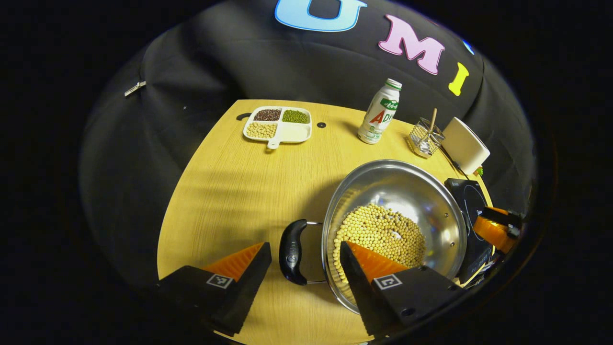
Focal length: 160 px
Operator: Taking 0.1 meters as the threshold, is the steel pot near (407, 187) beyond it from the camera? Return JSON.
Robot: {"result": true}
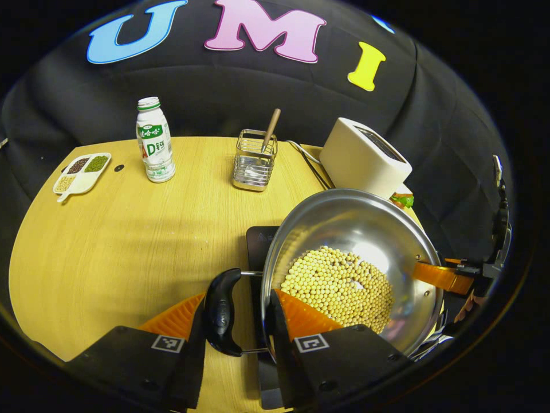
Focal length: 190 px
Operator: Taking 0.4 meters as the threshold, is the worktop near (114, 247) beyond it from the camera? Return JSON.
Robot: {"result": false}
